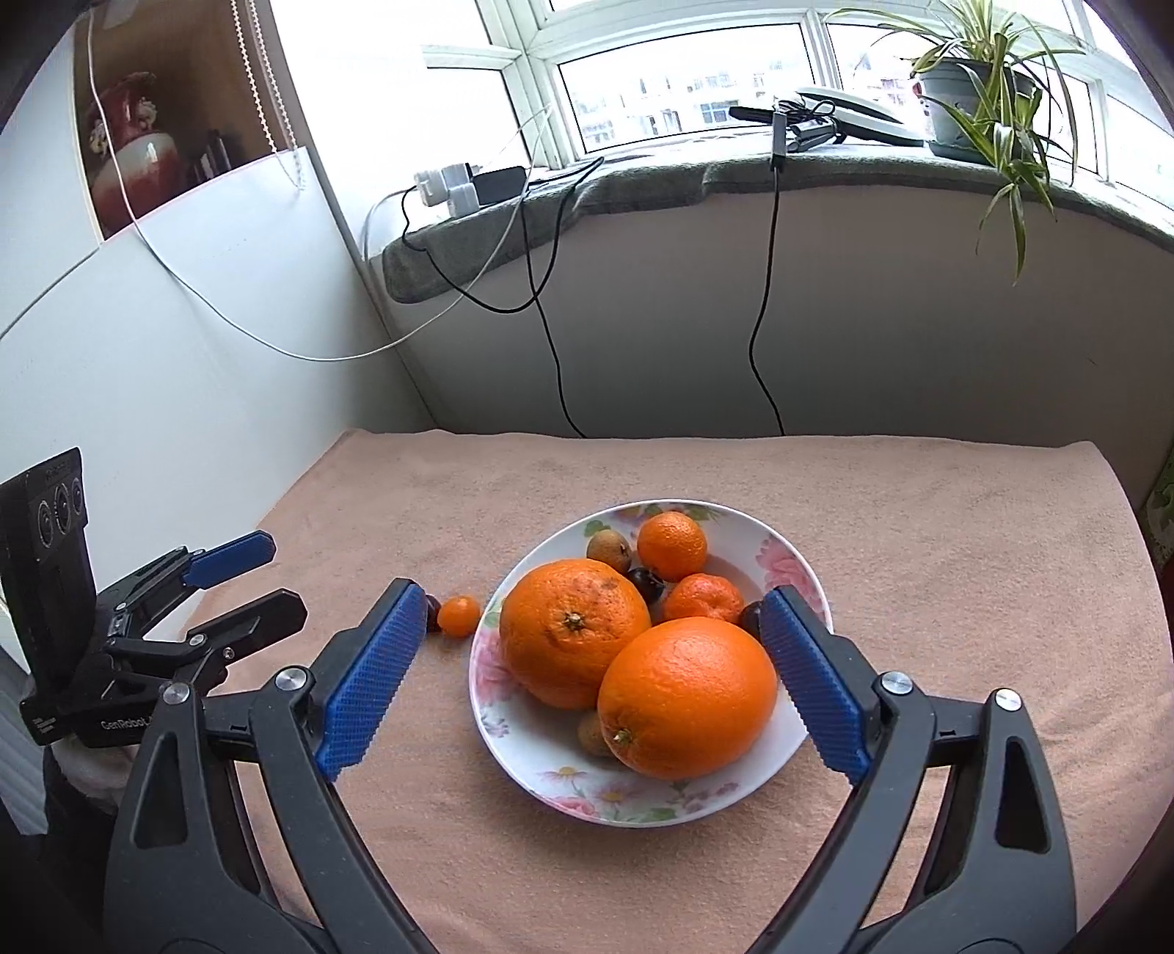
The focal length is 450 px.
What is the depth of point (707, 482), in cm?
30.5
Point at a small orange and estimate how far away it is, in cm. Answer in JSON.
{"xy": [670, 544], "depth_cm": 21.7}
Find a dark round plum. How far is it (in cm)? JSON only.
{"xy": [650, 581], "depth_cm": 23.0}
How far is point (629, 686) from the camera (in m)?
0.14
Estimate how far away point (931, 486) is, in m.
0.24
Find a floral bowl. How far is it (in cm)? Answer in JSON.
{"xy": [532, 740], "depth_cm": 18.1}
